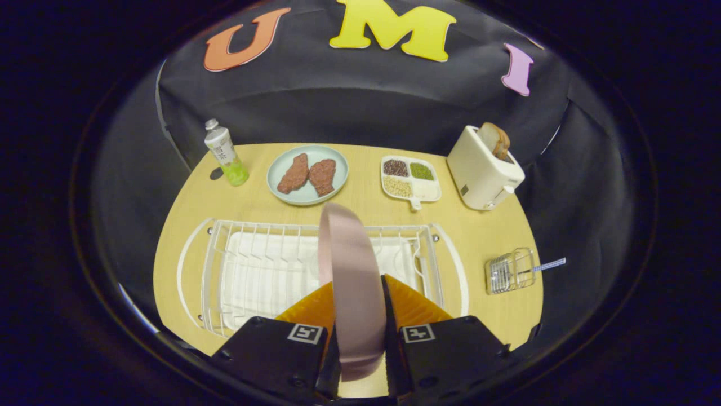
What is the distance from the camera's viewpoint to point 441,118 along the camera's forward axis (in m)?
0.534

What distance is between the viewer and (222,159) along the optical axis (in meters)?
0.317

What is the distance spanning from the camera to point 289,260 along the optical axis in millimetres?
333

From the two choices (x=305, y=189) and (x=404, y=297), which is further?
(x=305, y=189)

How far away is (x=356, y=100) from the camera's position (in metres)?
0.474

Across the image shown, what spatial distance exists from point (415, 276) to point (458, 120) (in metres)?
0.614

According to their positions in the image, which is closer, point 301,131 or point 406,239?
point 406,239

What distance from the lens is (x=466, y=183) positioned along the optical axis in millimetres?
432

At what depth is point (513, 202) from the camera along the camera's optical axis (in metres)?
0.511

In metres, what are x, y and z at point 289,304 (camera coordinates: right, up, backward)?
(-0.146, -0.212, -0.278)

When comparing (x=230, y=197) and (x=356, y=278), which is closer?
(x=356, y=278)

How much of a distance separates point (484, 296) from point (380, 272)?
276 millimetres

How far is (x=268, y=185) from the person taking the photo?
1.323ft

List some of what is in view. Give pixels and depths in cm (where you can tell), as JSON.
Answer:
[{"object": "drink bottle", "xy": [225, 154], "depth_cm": 31.1}, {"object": "spoon", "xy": [549, 264]}, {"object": "pink plate", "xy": [349, 264]}, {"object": "small wire basket", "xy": [509, 271]}, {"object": "white wire dish rack", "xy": [248, 270]}, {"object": "wooden table", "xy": [479, 237], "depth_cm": 41.5}]

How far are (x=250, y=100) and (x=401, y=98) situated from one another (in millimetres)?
498

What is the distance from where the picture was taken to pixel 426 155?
594 millimetres

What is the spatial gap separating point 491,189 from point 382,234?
0.307 metres

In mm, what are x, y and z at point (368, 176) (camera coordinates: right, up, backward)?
(8, 101, -501)
